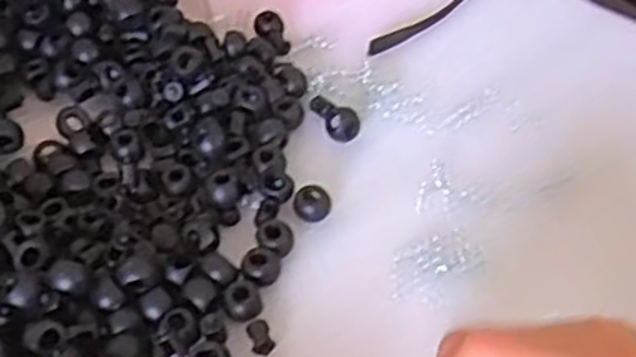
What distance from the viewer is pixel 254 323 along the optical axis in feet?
1.163

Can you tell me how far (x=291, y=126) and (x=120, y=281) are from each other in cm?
12.2

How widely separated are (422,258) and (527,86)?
121 millimetres

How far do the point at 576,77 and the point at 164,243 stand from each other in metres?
0.226

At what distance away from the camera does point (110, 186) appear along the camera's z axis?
0.409 metres

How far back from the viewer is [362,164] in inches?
16.29

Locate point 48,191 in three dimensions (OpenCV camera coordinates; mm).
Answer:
(-128, 6, 410)

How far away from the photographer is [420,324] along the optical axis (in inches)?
13.81

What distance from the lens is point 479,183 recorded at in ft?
1.290

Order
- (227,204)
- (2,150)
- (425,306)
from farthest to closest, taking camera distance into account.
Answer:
(2,150) → (227,204) → (425,306)

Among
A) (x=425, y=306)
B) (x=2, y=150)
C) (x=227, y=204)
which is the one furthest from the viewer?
(x=2, y=150)

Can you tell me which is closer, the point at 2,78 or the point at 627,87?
the point at 627,87

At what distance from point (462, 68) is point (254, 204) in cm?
13.8

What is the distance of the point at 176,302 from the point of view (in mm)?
360

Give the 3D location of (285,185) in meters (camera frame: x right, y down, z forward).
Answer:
(-0.015, 0.003, 0.400)

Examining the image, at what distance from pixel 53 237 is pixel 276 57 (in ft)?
0.517

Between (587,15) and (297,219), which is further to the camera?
(587,15)

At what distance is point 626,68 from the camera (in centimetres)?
42.6

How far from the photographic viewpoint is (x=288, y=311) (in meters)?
0.362

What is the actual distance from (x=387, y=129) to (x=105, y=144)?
14.4 cm

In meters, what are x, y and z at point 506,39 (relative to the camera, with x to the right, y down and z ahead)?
(0.103, -0.076, 0.454)

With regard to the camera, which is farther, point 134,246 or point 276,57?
point 276,57

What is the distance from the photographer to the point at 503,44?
0.452m
